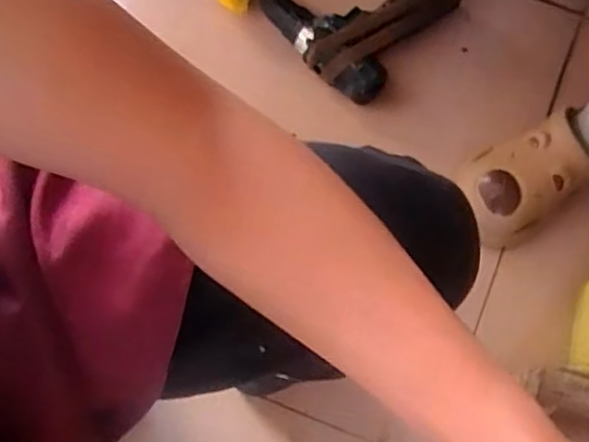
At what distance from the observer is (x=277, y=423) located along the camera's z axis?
29.23 inches

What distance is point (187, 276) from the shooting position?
366 mm

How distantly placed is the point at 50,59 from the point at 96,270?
17.5 centimetres

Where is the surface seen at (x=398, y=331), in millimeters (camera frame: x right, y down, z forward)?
(42, 44, 269)

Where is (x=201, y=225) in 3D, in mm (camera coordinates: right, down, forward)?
(-39, 2, 294)

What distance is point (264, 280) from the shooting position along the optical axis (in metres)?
0.29

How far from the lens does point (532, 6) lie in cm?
85.9

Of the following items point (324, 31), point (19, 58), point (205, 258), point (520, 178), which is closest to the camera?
point (19, 58)

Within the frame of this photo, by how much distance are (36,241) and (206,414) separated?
1.349 feet

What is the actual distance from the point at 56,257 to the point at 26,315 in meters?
0.04

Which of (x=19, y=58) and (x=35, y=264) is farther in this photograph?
(x=35, y=264)

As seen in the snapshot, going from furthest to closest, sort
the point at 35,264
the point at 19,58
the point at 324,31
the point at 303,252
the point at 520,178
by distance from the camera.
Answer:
1. the point at 324,31
2. the point at 520,178
3. the point at 35,264
4. the point at 303,252
5. the point at 19,58

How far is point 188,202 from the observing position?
288 mm

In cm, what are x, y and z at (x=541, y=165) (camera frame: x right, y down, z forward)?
(27.2, -6.1, 72.4)

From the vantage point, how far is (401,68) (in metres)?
0.87

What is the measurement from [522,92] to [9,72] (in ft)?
2.35

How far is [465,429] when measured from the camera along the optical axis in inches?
10.08

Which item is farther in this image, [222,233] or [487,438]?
[222,233]

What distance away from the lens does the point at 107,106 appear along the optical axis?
25.9 cm

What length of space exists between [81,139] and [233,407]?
21.05 inches

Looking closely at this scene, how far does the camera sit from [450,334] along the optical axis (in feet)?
0.88

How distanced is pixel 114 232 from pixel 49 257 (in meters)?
0.04

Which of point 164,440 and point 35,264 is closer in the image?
point 35,264
